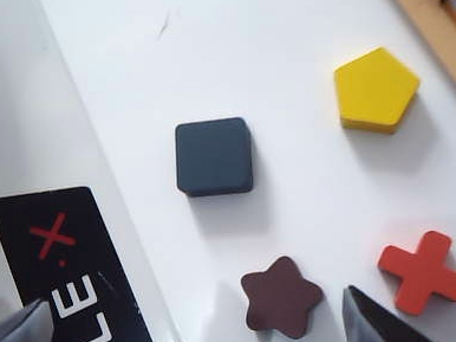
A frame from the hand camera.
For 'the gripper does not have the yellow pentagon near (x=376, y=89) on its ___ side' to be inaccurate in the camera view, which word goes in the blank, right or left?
right
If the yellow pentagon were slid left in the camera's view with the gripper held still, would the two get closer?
yes
